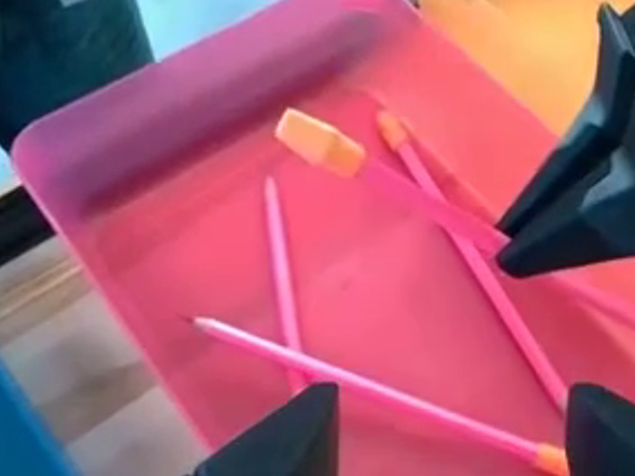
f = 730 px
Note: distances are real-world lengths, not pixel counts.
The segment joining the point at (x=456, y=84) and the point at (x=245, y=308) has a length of 6 inches.
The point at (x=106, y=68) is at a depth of 24 inches.
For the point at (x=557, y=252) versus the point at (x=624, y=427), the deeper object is the point at (x=557, y=252).
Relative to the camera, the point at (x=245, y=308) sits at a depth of 13 inches.
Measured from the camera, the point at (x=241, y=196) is 14 inches away.
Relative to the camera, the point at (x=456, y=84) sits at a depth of 14 inches.
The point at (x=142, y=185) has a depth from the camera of 15 inches.
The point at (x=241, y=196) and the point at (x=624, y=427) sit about 12 inches from each other.
